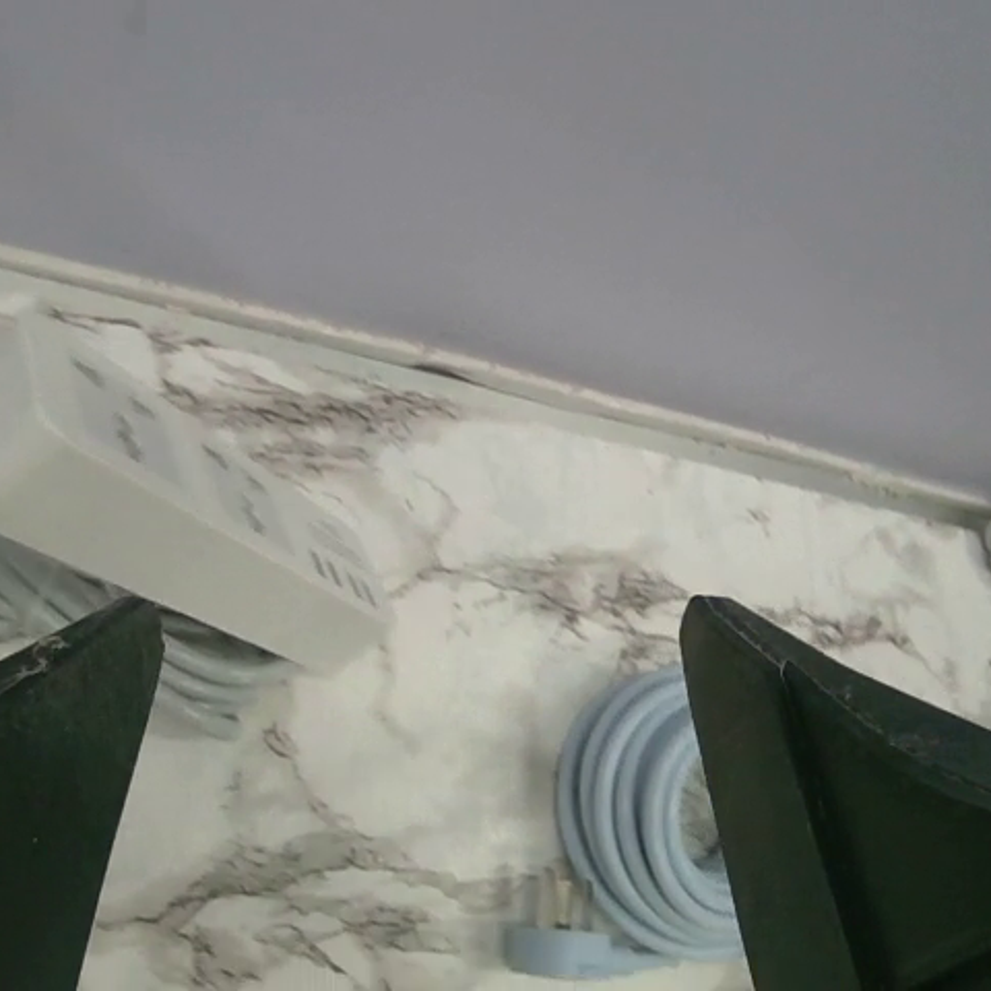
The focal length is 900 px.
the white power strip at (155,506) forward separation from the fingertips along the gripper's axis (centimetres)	6.1
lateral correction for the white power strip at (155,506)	left
